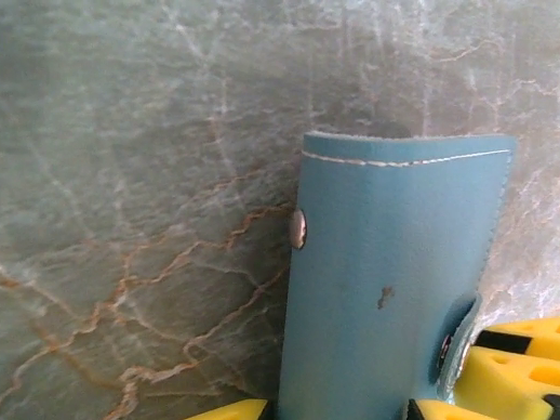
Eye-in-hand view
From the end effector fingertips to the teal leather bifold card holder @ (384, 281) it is 3.8cm.
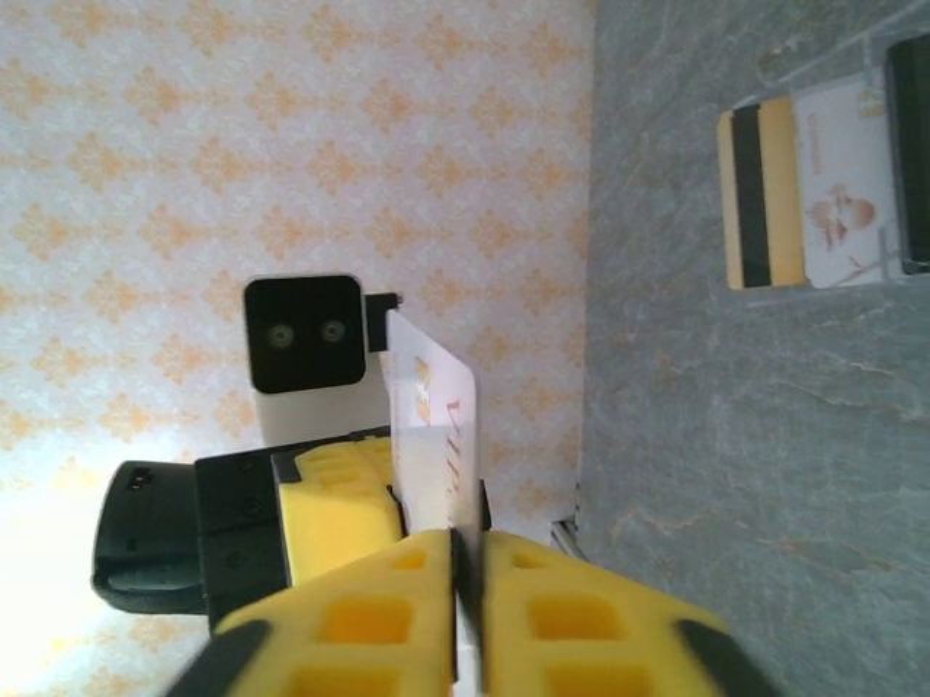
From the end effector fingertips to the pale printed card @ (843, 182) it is 23.6cm.
